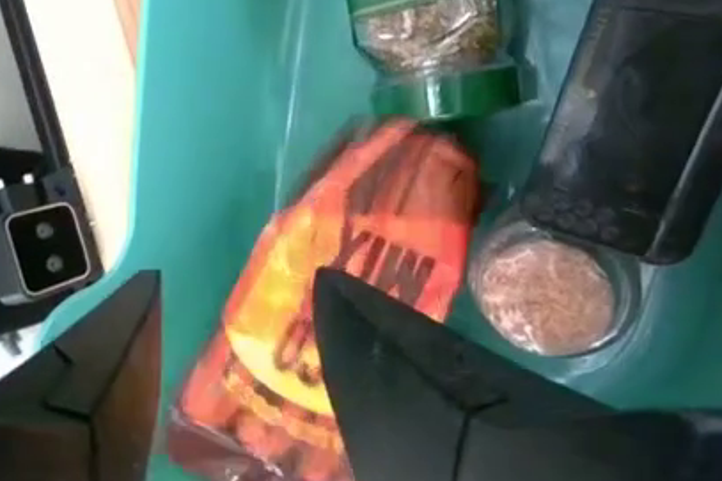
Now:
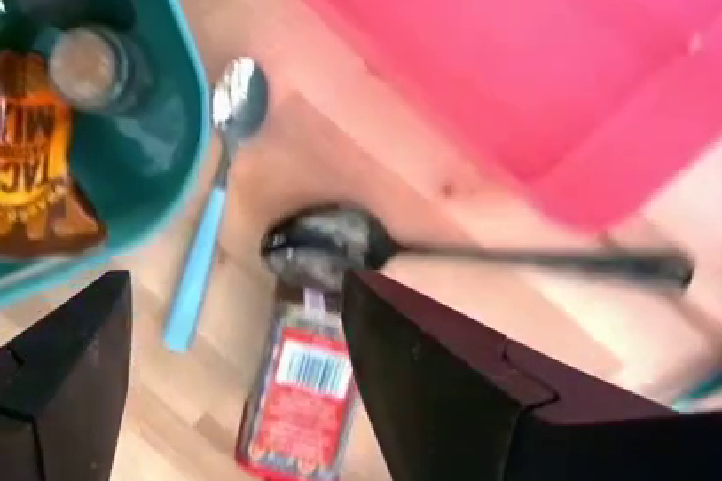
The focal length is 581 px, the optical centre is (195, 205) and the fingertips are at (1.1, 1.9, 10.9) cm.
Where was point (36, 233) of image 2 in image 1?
[319, 476]
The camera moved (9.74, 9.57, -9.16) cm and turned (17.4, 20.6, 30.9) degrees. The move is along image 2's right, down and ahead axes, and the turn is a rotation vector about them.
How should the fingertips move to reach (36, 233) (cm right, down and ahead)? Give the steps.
In image 1: (319, 476)
Lens distortion: small
With the camera's turn undone = (319, 476) rotated by (-17.4, -20.6, -30.9) degrees = (308, 632)
Disparity in y = 632 - 233 = 399 px
Pixels from centre = 632 - 205 = 427 px
Depth = (focal length * move down - pixels from centre * move ahead) / disparity = (581 * 9.57 - 427 * (-9.16)) / 399 = (5560.17 - (-3911.32)) / 399 = 9471.49 / 399 = 23.7 cm
Right of the camera = (x - centre x) * depth / focal length = (36 - 195) * 23.7 / 581 = -6.5 cm
Down from the camera = (y - centre y) * depth / focal length = (233 - 205) * 23.7 / 581 = 1.1 cm
From the fingertips = (right, down, depth) - fingertips = (-6.5, 1.1, 23.7) - (1.1, 1.9, 10.9) = (-7.6, -0.8, 12.8) cm
Is that point where the fingertips would close? no
